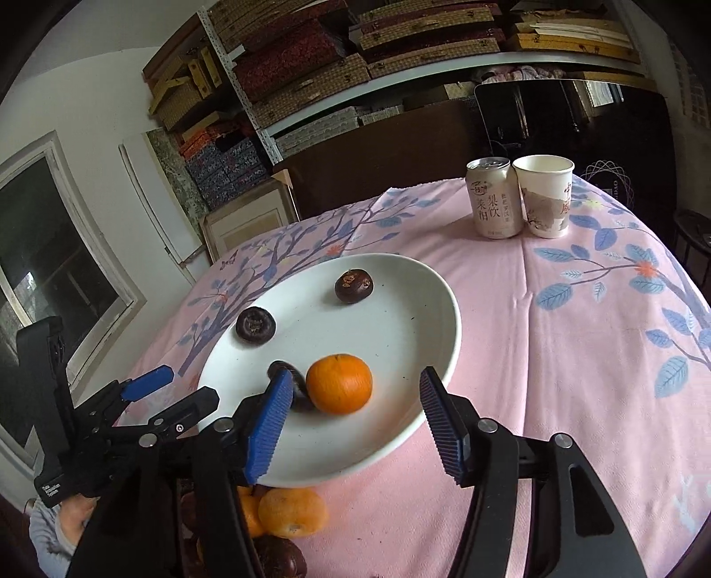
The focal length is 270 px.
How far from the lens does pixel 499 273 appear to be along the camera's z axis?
0.815 ft

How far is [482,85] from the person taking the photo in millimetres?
633

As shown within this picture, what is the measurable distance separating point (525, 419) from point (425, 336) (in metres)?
0.106

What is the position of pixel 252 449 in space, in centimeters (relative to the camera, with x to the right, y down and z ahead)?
(-3.1, 4.4, 6.9)

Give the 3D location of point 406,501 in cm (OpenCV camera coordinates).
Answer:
(3.0, 12.1, 13.3)

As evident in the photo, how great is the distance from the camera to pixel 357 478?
0.157 metres

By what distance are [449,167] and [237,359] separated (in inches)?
39.56

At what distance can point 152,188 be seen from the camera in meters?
1.084

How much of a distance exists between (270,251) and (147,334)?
41.06 inches

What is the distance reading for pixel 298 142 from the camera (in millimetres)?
1070

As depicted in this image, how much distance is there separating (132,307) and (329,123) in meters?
1.301

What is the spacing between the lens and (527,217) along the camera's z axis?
26.8cm

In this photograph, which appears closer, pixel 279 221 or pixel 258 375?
pixel 258 375

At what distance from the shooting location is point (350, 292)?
284 mm

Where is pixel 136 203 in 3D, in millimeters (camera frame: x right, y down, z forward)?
(-1157, -519, 1011)

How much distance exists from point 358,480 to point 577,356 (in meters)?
0.176

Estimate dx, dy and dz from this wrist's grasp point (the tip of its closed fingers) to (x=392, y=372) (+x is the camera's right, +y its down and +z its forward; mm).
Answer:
(26, 18, 80)

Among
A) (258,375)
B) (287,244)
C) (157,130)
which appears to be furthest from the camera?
(157,130)

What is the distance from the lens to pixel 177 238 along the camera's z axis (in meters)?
1.269

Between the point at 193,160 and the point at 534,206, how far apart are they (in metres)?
1.685

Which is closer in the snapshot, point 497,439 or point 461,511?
point 497,439

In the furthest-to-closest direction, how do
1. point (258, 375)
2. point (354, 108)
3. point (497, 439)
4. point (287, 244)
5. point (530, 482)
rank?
point (354, 108)
point (287, 244)
point (258, 375)
point (530, 482)
point (497, 439)

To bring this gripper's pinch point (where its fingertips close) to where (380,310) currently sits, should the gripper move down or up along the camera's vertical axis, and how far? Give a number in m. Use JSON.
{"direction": "up", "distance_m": 0.030}

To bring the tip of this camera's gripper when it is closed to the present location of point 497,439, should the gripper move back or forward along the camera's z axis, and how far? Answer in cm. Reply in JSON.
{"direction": "back", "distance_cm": 6.4}

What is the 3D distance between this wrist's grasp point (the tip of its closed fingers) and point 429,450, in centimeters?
7.8

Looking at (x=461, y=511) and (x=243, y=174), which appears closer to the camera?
(x=461, y=511)

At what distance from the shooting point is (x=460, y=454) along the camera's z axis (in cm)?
6.7
